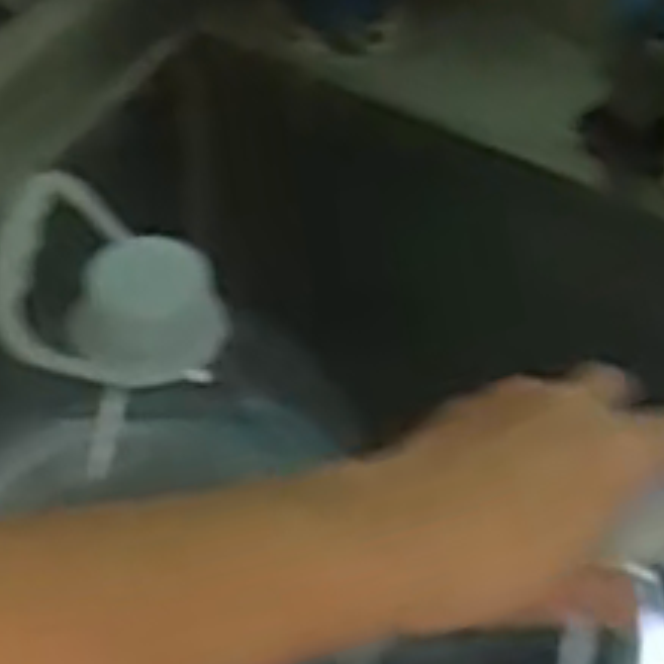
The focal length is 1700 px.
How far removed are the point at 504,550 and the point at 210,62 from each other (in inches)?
13.72

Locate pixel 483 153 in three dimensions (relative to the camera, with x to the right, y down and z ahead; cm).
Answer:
(6.9, -8.2, 77.5)

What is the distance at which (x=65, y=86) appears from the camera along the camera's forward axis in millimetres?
792

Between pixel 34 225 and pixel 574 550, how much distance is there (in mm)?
231

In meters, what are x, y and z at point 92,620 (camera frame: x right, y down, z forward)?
(-0.059, 0.071, 0.427)

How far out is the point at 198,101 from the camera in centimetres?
79.7

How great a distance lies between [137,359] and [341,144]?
0.618 feet

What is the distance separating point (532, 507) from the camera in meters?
0.516

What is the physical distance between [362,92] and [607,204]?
0.123 m

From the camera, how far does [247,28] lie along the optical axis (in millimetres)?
822

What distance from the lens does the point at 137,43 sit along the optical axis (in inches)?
32.46

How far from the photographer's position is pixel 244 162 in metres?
0.813

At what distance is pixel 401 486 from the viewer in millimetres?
502

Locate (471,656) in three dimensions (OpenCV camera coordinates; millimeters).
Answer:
(66, 152, 806)

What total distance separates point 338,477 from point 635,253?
1.039 ft

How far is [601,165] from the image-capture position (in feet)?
2.509

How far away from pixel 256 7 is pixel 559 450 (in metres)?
0.373

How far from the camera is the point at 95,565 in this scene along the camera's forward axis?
43.3cm
